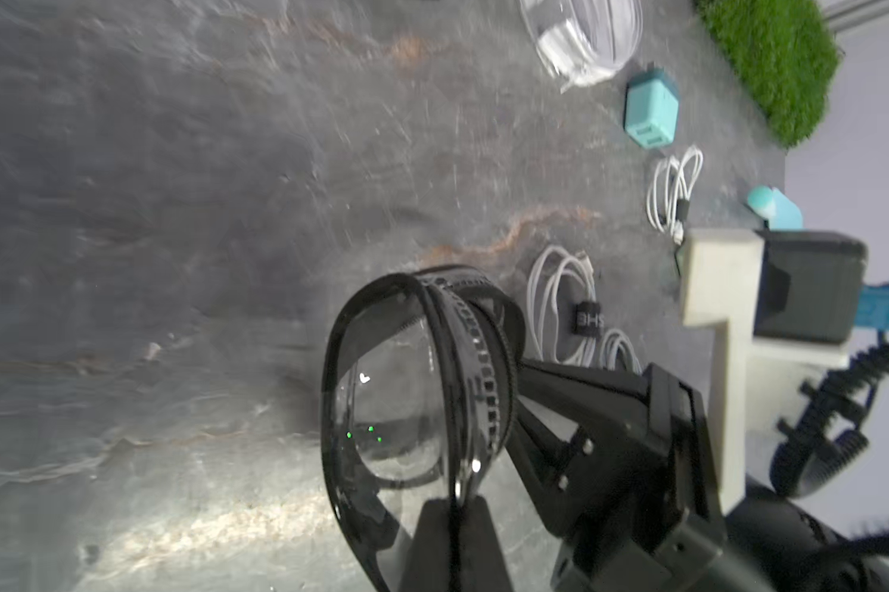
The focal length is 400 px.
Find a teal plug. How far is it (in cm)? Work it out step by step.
Pixel: (650, 97)
Edge pixels: (626, 106), (678, 110)
Apparent span = √((678 - 626)² + (110 - 106)²) = 52 px
Physical span ≈ 4.3 cm
Depth = focal length × physical span / apparent span = 400 × 4.3 / 52 = 33.1 cm
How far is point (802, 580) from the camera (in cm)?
12.4
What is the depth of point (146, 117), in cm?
14.2
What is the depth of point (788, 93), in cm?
52.4
